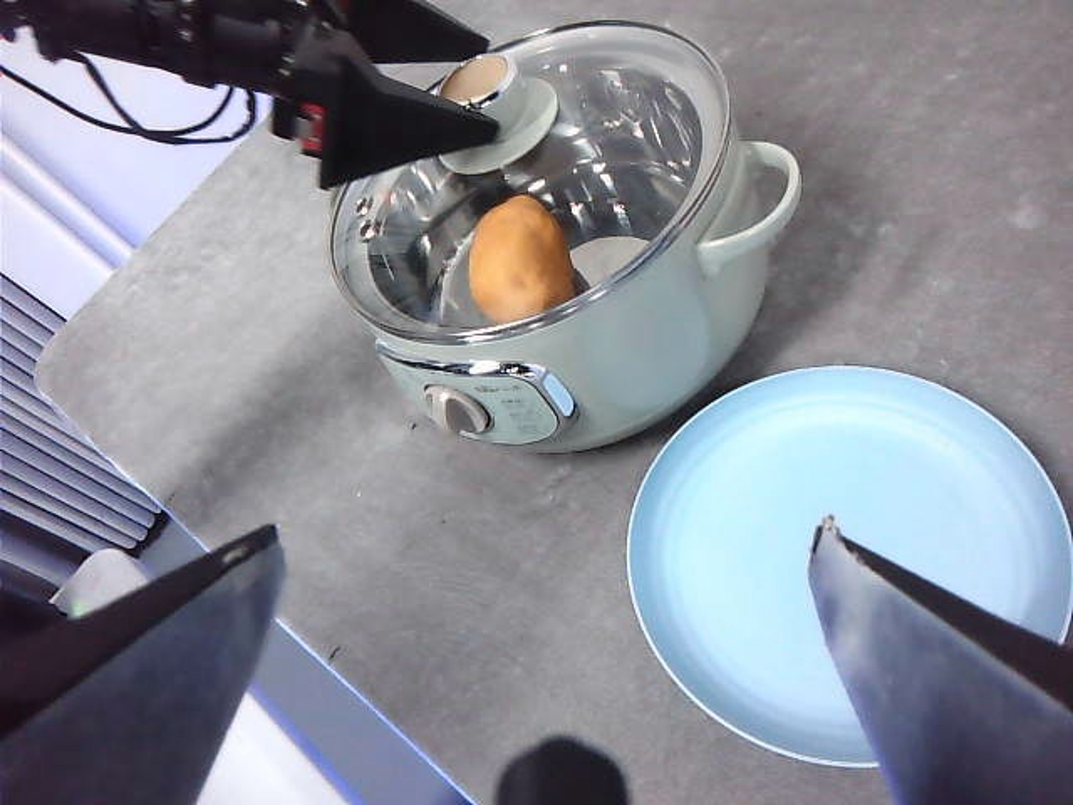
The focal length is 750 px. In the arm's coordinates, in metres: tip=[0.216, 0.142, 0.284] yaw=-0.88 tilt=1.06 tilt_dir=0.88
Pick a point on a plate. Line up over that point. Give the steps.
Plate: at (755, 537)
Spot straight below the gripper: below the picture
Error right in the picture ≈ 0.029 m
Error up in the picture ≈ 0.128 m
Picture right, in the arm's axes = (cos(yaw), sin(yaw)) = (cos(-0.88), sin(-0.88)) = (0.637, -0.771)
Picture up, in the arm's axes = (-sin(yaw), cos(yaw)) = (0.771, 0.637)
Move = error right × picture right + error up × picture up = 0.029 × (0.637, -0.771) + 0.128 × (0.771, 0.637) = (0.117, 0.059) m
Goal = tip + move = (0.216, 0.142) + (0.117, 0.059) = (0.333, 0.201) m
Length of the move = √(0.117² + 0.059²) = 0.131 m
Already lined up (within 0.02 m)? 0.131 ≥ 0.02, so no
